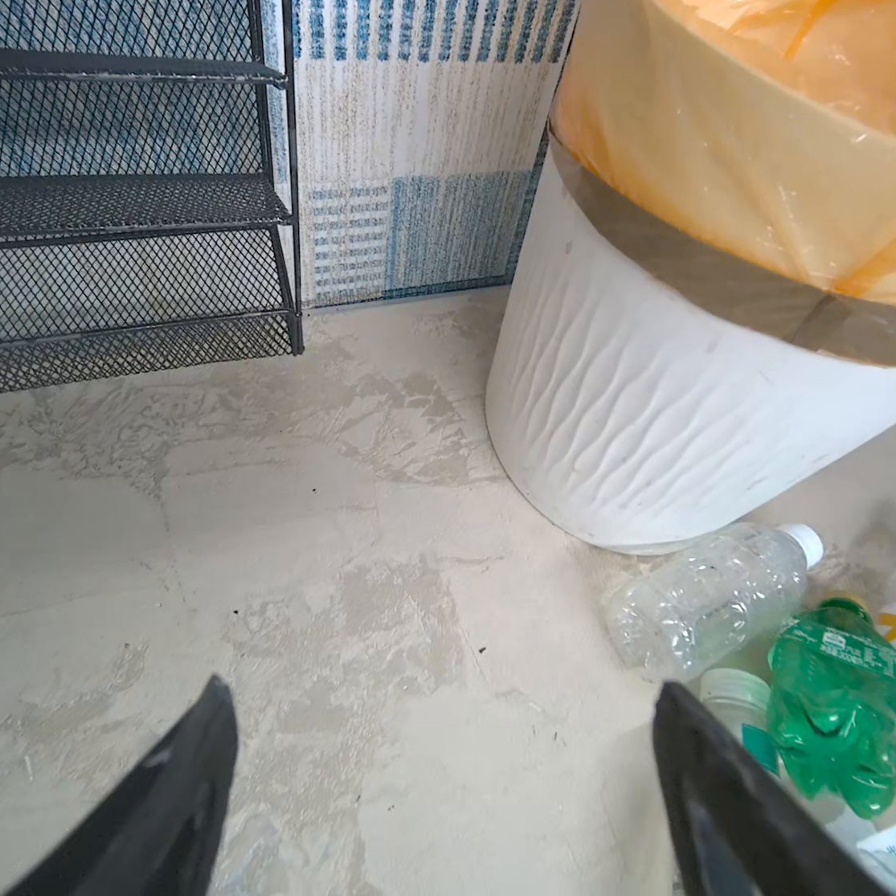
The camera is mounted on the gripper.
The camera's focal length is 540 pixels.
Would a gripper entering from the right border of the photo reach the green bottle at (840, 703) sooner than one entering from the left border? yes
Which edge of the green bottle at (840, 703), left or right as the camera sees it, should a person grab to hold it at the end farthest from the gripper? right
